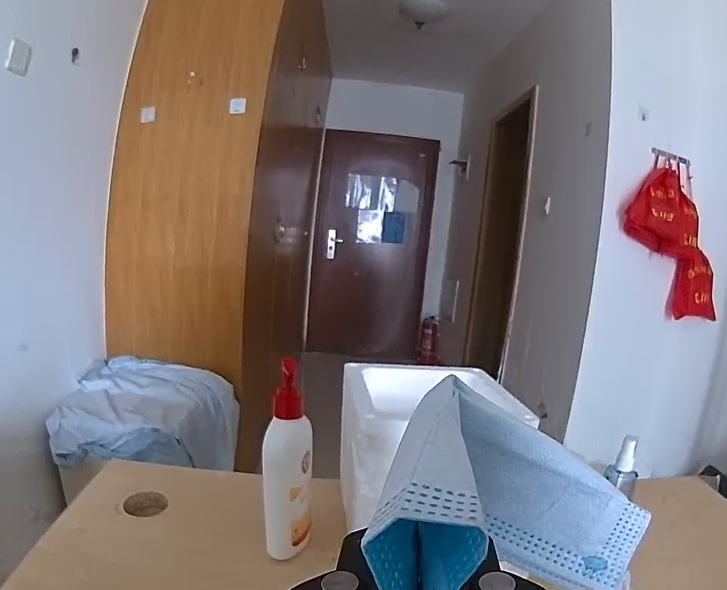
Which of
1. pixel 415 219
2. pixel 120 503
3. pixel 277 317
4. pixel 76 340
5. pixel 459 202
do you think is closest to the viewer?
pixel 120 503

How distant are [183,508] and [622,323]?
1.653 metres

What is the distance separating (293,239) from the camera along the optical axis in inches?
114.35

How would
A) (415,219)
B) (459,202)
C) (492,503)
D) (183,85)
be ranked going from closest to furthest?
1. (492,503)
2. (183,85)
3. (459,202)
4. (415,219)

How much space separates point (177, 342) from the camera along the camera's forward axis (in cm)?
167.4

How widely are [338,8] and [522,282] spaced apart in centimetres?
206.3

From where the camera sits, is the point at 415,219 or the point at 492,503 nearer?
the point at 492,503

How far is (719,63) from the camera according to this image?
146.4cm

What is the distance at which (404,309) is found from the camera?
421.3 cm

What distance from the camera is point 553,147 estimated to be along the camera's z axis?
2023 mm

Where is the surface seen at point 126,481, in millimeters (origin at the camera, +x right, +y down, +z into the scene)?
(-314, 226, 513)

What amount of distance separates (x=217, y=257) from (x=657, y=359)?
1.762 metres

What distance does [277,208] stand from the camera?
2.216 meters

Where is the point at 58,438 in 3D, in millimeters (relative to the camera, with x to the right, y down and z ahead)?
(-941, 384, 1148)

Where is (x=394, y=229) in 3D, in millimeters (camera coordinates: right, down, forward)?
(272, -587, 4137)

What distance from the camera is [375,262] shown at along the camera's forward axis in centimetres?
416.0

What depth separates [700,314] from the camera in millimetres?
1505

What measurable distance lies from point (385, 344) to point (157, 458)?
3.147 m

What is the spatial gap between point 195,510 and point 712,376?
82.68 inches

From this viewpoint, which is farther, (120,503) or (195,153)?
(195,153)

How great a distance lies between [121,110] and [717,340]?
2649 millimetres

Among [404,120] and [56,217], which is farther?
[404,120]

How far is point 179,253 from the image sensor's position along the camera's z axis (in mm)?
1635
